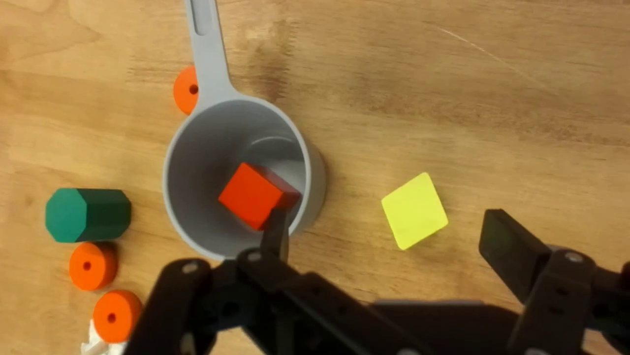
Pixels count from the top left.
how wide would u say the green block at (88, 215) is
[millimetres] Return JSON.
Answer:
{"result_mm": 36}
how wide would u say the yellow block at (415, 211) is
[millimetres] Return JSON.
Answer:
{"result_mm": 29}
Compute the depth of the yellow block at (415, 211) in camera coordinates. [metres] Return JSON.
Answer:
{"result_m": 0.187}
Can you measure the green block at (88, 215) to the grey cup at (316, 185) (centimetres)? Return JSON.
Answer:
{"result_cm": 16.0}
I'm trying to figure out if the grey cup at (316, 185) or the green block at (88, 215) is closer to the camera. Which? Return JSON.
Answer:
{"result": "grey cup"}
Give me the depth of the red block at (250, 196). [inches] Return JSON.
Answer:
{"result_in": 8.3}
